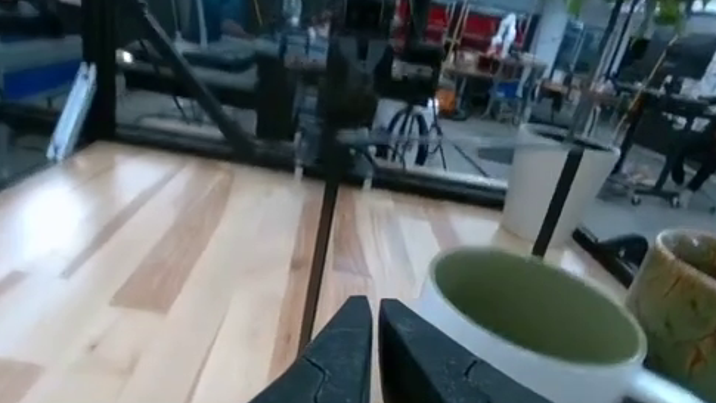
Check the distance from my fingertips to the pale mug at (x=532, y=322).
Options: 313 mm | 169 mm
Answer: 169 mm
